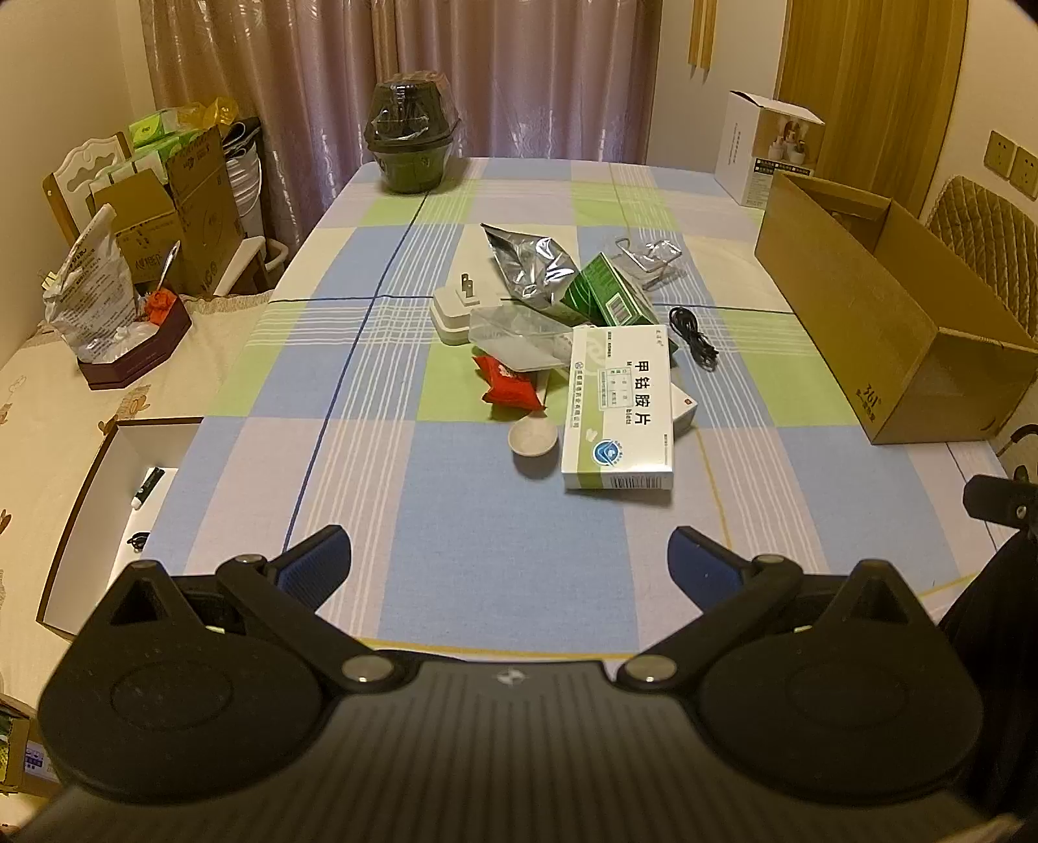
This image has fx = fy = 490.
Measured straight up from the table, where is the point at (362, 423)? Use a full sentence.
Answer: Relative to the table, the height of the point at (362, 423) is 0 mm.
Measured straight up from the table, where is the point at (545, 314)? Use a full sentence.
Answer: Relative to the table, the height of the point at (545, 314) is 27 mm.
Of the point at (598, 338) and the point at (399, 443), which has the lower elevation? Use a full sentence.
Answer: Of the point at (598, 338) and the point at (399, 443), the point at (399, 443) is lower.
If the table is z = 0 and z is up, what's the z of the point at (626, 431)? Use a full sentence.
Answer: The point at (626, 431) is 40 mm above the table.
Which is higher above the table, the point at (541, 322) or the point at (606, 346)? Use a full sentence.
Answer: The one that's higher is the point at (606, 346).
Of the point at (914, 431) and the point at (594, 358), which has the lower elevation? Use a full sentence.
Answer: Of the point at (914, 431) and the point at (594, 358), the point at (914, 431) is lower.
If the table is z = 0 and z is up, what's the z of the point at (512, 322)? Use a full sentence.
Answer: The point at (512, 322) is 24 mm above the table.
